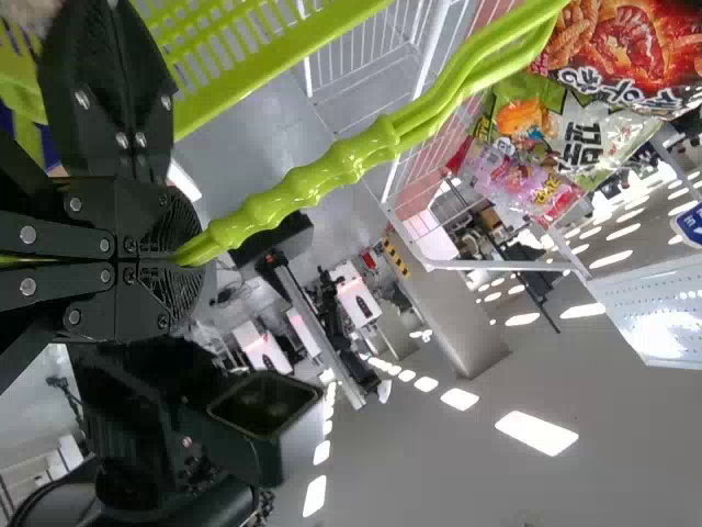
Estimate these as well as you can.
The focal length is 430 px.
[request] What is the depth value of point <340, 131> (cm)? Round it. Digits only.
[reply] 92
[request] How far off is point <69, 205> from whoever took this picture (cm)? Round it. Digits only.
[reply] 16
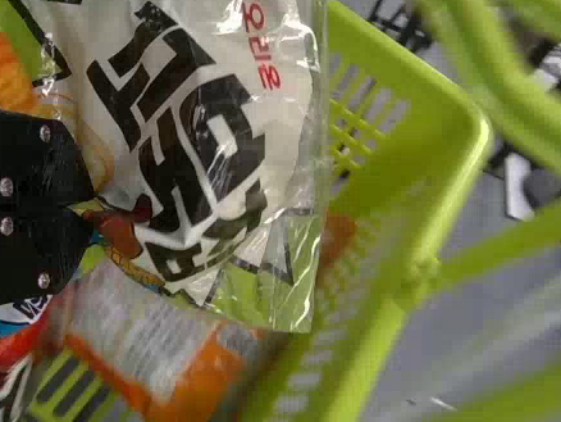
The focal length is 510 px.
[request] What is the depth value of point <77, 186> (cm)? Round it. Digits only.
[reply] 16
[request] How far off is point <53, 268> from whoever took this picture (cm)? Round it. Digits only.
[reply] 15
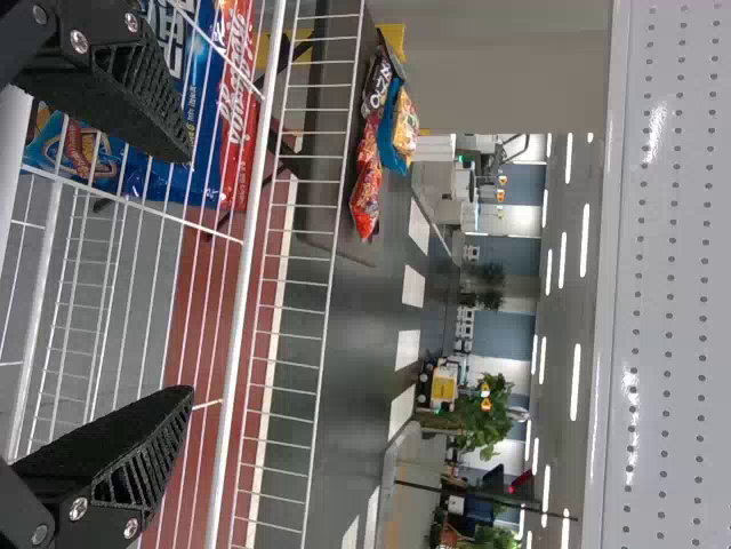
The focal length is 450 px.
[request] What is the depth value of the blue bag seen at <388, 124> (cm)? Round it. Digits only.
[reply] 145
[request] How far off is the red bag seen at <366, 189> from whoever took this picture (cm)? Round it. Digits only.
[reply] 129
